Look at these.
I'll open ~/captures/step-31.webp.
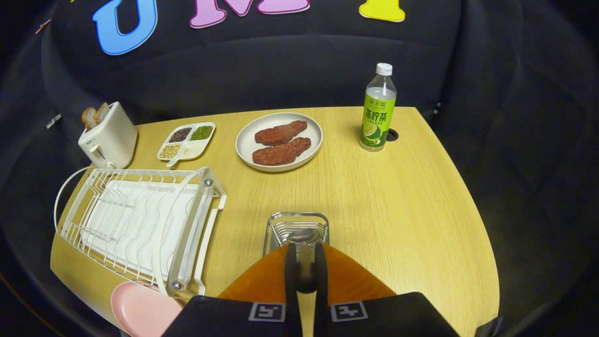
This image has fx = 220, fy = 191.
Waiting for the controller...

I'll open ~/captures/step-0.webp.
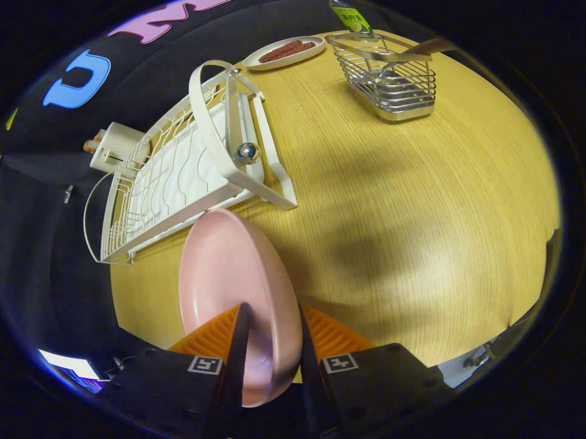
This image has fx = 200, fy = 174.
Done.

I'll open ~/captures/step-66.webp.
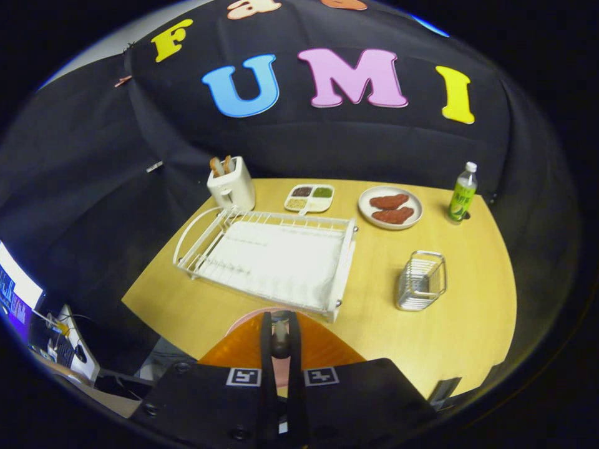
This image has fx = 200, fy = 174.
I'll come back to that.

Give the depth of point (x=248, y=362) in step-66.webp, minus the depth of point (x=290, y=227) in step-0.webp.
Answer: -4.7 in
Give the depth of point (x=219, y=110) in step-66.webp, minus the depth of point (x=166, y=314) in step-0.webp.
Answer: 17.4 in
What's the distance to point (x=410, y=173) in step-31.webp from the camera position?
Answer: 15.8 in
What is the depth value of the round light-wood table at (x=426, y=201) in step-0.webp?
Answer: 5.6 in
